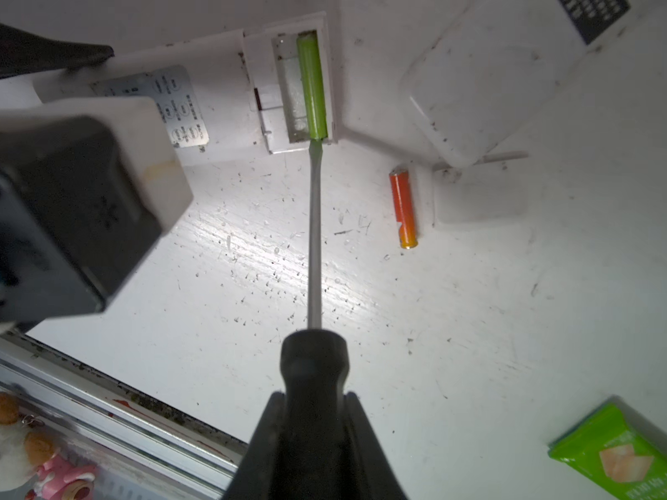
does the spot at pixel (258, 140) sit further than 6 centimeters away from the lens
Yes
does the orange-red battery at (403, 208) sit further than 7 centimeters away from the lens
Yes
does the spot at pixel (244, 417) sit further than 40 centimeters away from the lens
No
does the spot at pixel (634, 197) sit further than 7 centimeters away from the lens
Yes
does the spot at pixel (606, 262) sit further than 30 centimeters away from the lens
No
